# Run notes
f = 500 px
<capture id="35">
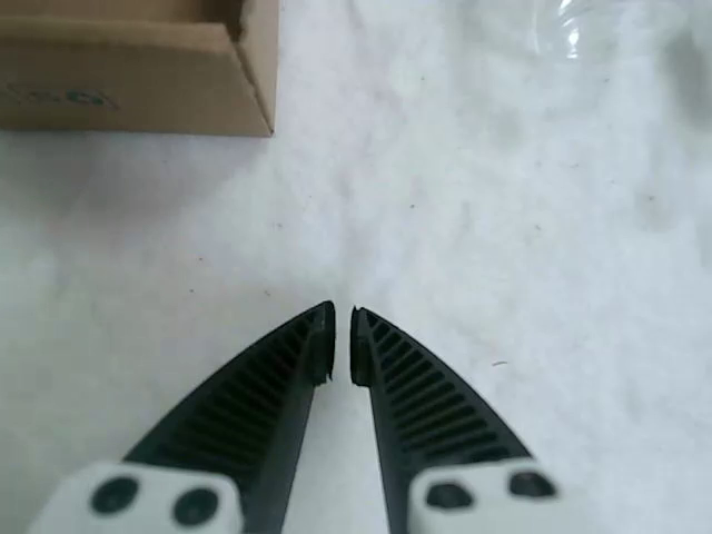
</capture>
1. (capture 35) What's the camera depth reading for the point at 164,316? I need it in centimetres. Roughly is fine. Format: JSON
{"estimate_cm": 15}
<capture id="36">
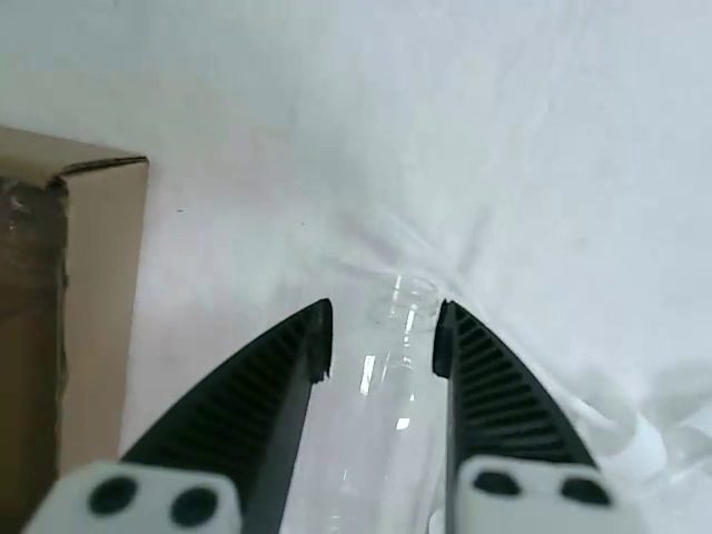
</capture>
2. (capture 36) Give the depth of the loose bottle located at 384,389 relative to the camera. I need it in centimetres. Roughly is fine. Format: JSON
{"estimate_cm": 18}
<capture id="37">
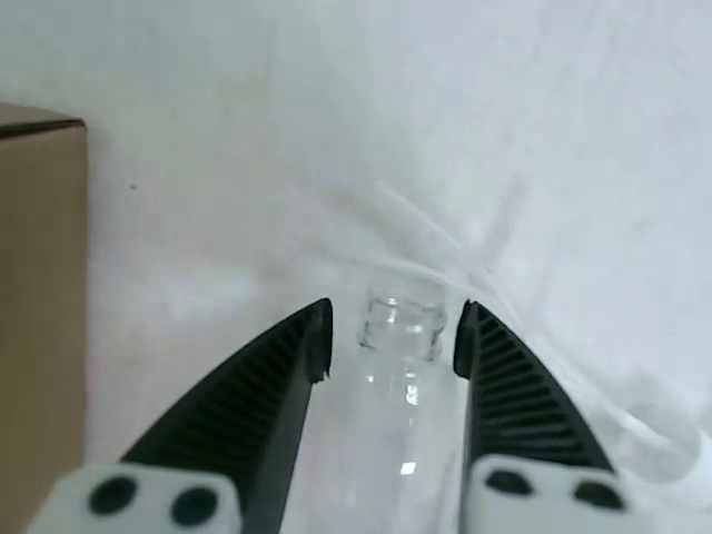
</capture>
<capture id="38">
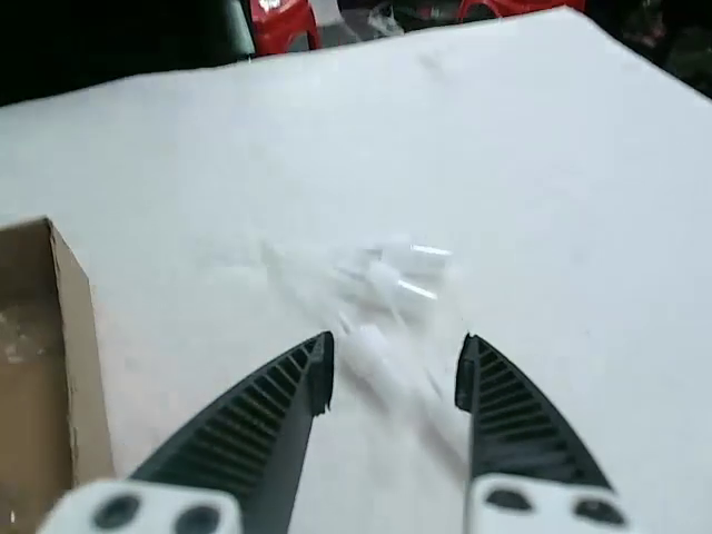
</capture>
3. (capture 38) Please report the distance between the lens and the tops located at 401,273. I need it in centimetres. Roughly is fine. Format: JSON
{"estimate_cm": 30}
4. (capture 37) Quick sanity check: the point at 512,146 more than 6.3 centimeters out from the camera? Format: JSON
{"estimate": true}
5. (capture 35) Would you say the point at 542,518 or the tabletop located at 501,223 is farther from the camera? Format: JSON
{"estimate": "tabletop located at 501,223"}
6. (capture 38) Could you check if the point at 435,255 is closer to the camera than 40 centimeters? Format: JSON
{"estimate": true}
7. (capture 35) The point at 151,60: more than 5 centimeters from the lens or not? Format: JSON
{"estimate": true}
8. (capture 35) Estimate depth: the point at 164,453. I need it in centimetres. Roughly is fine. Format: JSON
{"estimate_cm": 9}
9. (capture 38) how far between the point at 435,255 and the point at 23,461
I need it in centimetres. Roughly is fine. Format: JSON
{"estimate_cm": 23}
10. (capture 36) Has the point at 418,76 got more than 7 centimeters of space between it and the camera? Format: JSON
{"estimate": true}
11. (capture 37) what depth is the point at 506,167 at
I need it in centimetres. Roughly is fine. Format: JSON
{"estimate_cm": 14}
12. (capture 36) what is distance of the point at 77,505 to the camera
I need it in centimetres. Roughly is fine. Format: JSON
{"estimate_cm": 7}
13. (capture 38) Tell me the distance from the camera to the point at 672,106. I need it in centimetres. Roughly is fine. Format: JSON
{"estimate_cm": 43}
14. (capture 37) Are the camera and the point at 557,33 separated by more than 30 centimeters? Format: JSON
{"estimate": false}
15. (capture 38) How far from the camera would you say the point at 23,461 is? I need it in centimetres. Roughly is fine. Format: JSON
{"estimate_cm": 22}
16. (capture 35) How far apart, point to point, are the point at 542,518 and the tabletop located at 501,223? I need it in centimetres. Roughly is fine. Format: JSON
{"estimate_cm": 10}
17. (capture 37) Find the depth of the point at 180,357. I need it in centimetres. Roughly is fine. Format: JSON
{"estimate_cm": 15}
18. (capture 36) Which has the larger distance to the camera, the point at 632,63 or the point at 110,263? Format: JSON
{"estimate": "point at 632,63"}
